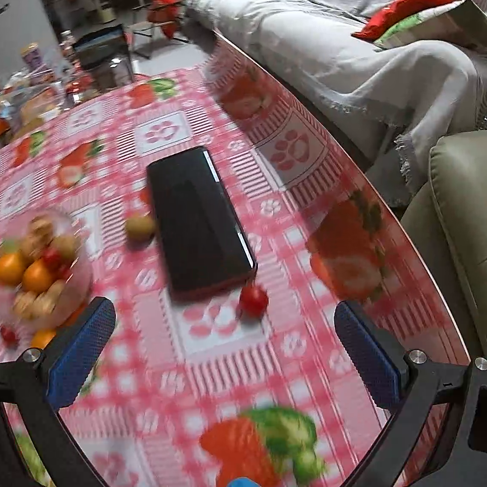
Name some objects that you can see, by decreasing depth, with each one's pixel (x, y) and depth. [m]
- black smartphone: [206, 249]; 0.216 m
- red cherry tomato: [63, 273]; 0.202 m
- red cherry tomato: [51, 257]; 0.198 m
- orange fruit: [37, 279]; 0.191 m
- red cherry tomato: [253, 300]; 0.181 m
- orange fruit: [41, 339]; 0.165 m
- blue plastic object: [380, 377]; 0.062 m
- blue plastic object: [66, 376]; 0.062 m

